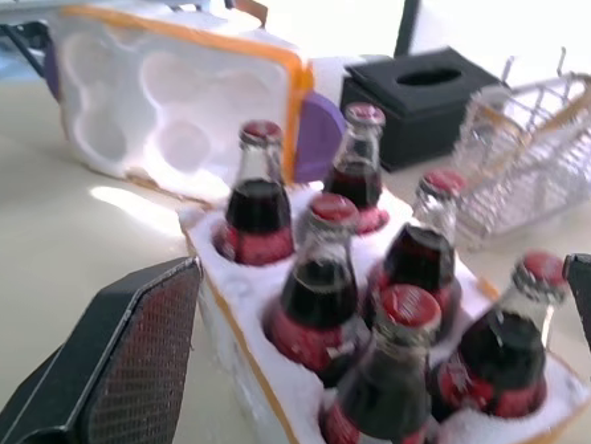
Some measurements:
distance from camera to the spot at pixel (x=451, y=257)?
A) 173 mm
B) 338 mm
B
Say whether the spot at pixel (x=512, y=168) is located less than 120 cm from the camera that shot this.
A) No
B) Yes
B
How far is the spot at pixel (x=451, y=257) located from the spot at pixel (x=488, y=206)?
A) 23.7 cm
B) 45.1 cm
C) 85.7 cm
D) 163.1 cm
A
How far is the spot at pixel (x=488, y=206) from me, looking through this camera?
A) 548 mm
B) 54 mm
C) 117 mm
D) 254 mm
A
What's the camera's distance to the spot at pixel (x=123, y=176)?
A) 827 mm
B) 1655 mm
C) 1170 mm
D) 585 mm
D
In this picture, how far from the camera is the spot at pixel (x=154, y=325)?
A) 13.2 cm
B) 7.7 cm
B
